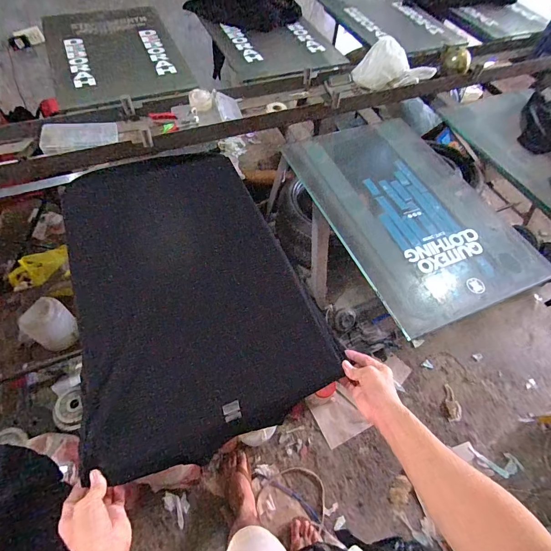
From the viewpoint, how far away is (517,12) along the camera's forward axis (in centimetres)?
154.5

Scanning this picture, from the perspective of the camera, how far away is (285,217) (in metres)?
1.55

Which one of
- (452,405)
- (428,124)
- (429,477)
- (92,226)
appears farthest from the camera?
(428,124)

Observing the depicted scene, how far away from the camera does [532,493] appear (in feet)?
4.33

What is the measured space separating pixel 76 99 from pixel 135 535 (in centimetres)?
143.3

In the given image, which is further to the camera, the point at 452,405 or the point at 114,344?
the point at 452,405

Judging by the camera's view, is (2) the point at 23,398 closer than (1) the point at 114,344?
No

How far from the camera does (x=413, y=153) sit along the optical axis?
0.97 m

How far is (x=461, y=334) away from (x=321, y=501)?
983mm

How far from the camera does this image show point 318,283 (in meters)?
1.48

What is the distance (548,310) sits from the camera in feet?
5.54

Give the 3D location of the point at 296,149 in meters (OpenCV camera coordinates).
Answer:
(0.060, -0.366, 0.986)

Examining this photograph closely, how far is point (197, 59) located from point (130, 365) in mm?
2206

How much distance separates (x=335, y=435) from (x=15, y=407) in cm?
128.3

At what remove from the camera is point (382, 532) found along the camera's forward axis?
122.7 centimetres

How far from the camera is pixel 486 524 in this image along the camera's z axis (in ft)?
1.24

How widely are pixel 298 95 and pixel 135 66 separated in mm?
559

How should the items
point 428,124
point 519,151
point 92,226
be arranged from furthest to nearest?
point 428,124, point 519,151, point 92,226

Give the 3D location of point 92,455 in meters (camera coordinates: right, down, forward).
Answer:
(-0.281, 0.276, 0.522)

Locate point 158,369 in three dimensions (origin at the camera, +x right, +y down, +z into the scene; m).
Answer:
(-0.217, 0.175, 0.631)

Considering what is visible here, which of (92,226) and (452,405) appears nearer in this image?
(92,226)

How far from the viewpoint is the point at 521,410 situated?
147.7cm

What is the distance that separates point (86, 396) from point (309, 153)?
0.77 meters
